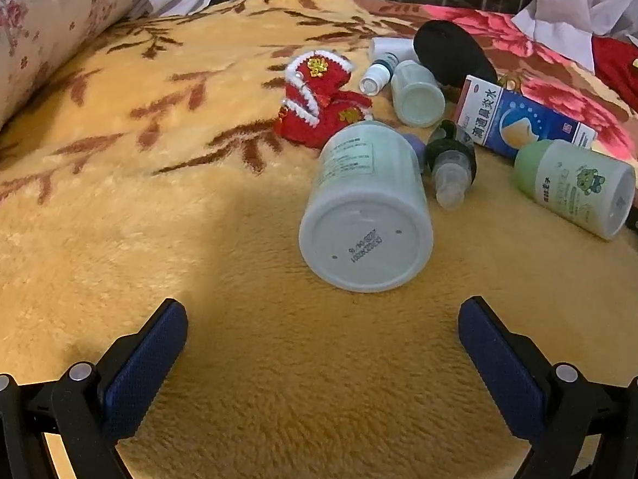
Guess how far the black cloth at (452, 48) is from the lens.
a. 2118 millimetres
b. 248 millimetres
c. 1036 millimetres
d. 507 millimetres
b
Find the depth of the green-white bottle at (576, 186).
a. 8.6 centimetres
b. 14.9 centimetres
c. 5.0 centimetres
b
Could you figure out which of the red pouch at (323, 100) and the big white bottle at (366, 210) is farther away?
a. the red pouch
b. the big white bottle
a
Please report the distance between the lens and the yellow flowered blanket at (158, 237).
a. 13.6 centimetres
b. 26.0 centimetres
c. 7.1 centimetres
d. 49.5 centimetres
a
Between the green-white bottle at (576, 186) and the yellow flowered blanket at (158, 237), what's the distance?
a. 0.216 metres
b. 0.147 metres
a
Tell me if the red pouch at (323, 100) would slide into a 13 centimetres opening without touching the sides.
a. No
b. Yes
b
